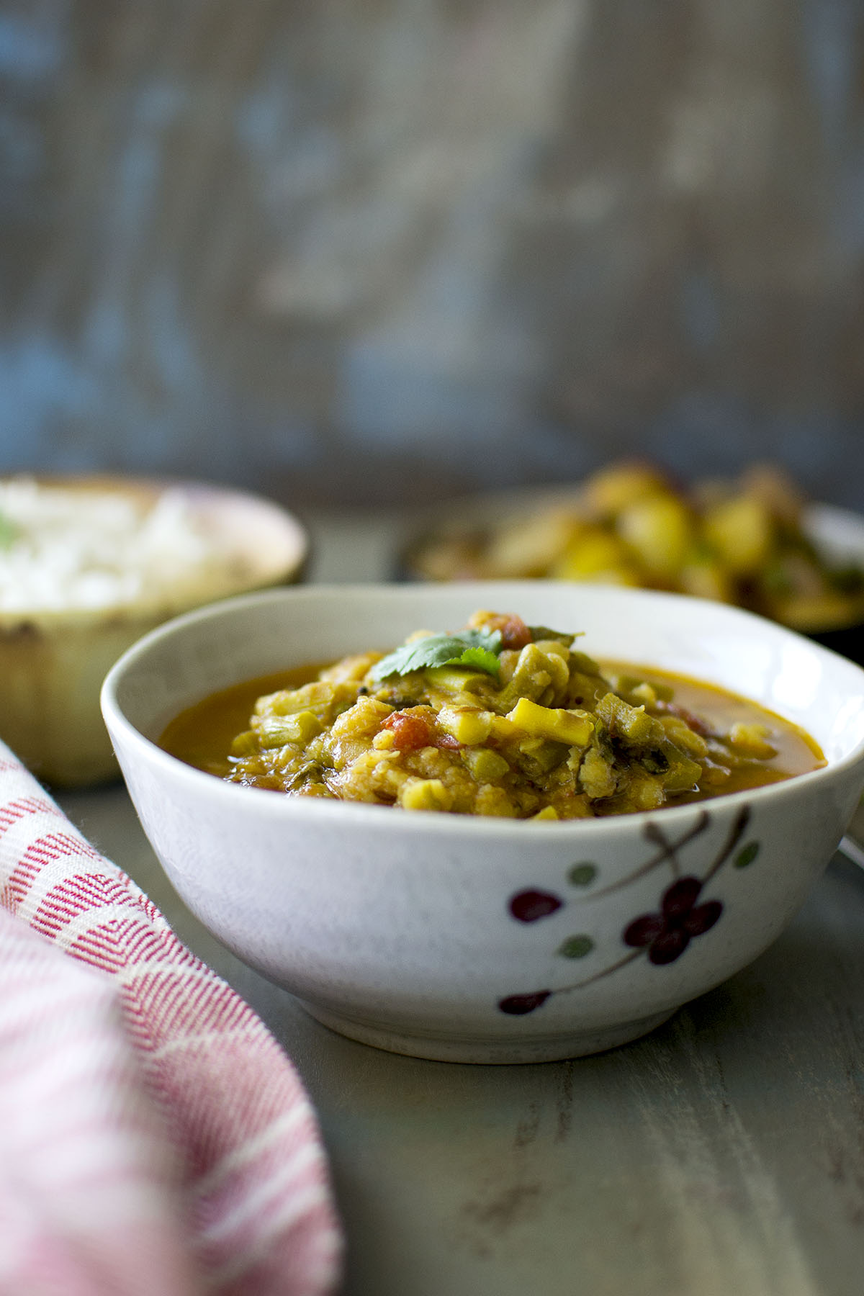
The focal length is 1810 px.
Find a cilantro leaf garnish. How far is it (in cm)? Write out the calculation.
Location: (444, 654)
Edges: (372, 667), (500, 646)
Apparent span = √((500 - 372)² + (667 - 646)²) = 130 px
Physical span ≈ 2.6 cm
Distance from the camera = focal length · physical span / apparent span = 1810 · 2.6 / 130 = 36.2 cm
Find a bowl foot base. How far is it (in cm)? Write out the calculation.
Location: (492, 1045)
Edges: (303, 1006), (661, 1024)
Apparent span = √((661 - 303)² + (1024 - 1006)²) = 358 px
Physical span ≈ 6.7 cm
Distance from the camera = focal length · physical span / apparent span = 1810 · 6.7 / 358 = 33.9 cm
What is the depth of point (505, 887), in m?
0.304
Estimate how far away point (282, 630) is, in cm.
42.6
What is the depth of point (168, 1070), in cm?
30.8
